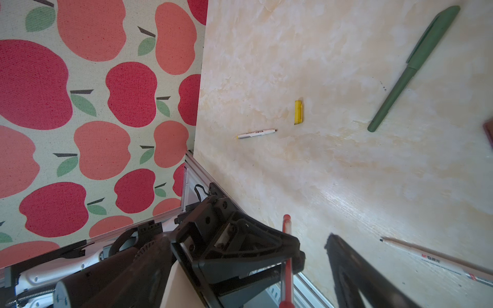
**Question:** Distance the end effector must still advance to draw even with the dark green pen?
**Answer:** That'd be 6.4 inches.

**Question:** How big is the sideways gap from the hand to the dark green pen, and which way?
**Answer:** Probably 8.1 inches to the right.

